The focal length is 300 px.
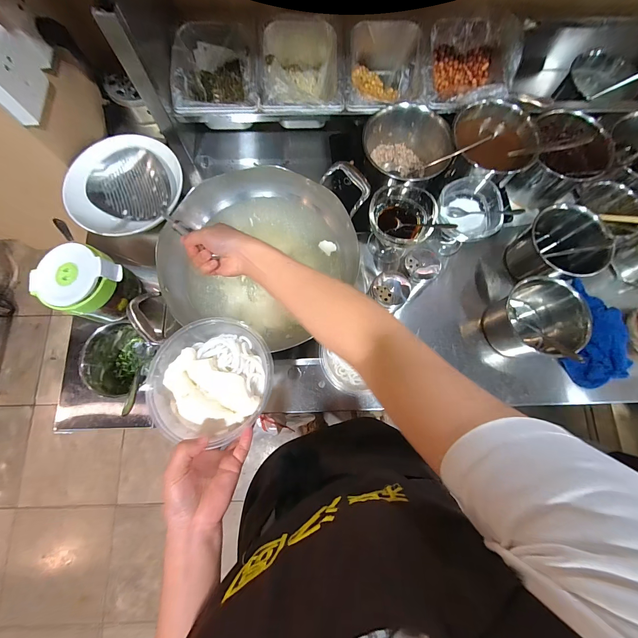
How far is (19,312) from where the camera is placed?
4.371ft

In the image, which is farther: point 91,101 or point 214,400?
point 91,101

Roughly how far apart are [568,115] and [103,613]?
2.082 meters

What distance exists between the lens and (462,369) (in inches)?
22.01

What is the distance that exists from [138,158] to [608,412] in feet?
6.211

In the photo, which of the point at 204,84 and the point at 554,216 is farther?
the point at 204,84

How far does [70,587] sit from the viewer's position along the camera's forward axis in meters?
1.160

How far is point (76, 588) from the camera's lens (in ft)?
3.810

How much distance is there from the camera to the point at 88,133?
649mm

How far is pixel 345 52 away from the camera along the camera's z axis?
0.563 metres

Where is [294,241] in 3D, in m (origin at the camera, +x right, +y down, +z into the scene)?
(-0.051, -0.164, 0.630)

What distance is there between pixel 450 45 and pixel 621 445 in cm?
164.6

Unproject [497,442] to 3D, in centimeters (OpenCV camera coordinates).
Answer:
(10.4, 7.2, 17.3)

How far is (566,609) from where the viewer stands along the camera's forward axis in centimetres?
12.0

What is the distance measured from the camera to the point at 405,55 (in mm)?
604

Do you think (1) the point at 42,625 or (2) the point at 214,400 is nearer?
(2) the point at 214,400

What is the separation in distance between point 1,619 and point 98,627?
0.334 metres

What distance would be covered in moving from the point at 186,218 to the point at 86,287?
0.195 meters

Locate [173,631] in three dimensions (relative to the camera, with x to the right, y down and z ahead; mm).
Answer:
(-134, 288, 274)

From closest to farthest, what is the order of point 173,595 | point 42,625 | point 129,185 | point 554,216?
point 173,595, point 554,216, point 129,185, point 42,625

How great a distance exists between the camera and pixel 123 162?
23.43 inches

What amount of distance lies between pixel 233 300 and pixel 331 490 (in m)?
0.383

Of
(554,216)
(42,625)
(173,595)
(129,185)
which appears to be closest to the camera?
(173,595)
